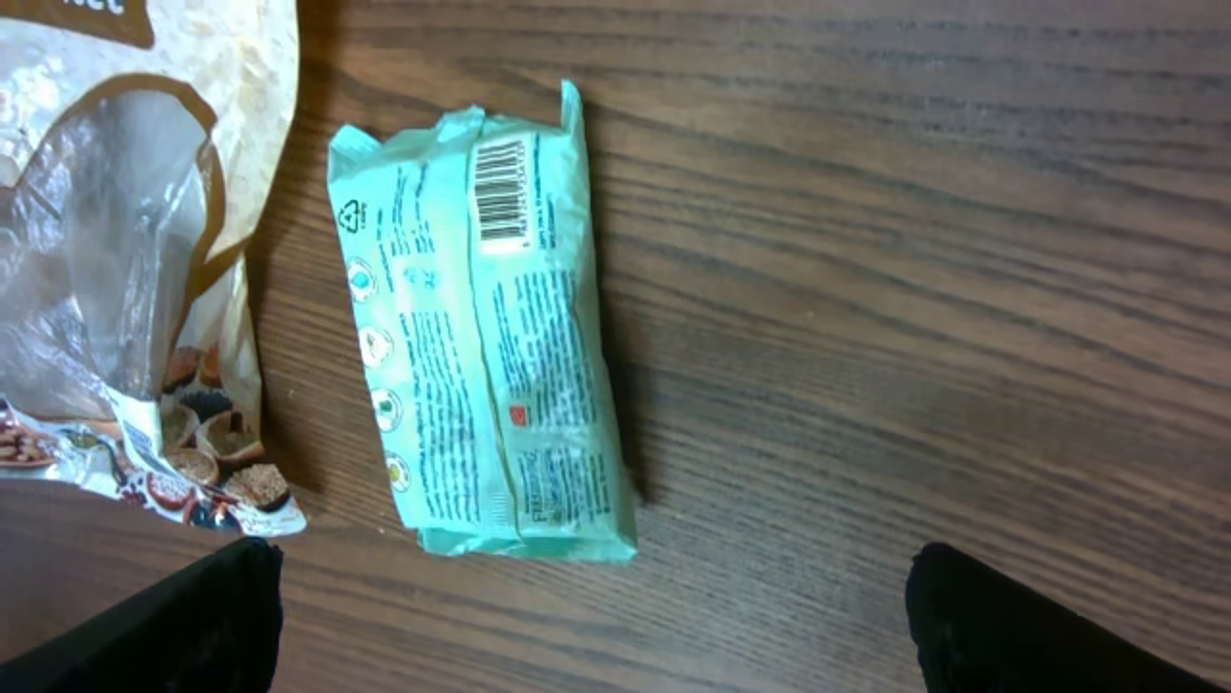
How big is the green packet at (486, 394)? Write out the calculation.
Actual size ≈ 12.5 cm
Edges: (450, 112), (507, 555)
Apparent size = √((507 − 450)² + (555 − 112)²) = 447 px
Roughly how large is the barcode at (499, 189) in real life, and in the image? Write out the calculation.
Actual size ≈ 2.4 cm
Edges: (499, 143), (501, 240)
Apparent size = √((501 − 499)² + (240 − 143)²) = 97 px
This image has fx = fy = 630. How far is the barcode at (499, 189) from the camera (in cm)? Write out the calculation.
Depth = focal length × actual size / apparent size = 630 × 2.4 / 97 = 15.6 cm
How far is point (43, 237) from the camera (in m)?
0.198
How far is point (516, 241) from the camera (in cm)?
15.3
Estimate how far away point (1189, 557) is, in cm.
14.8
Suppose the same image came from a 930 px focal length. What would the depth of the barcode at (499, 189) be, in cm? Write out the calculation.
Depth = focal length × actual size / apparent size = 930 × 2.4 / 97 = 23.0 cm
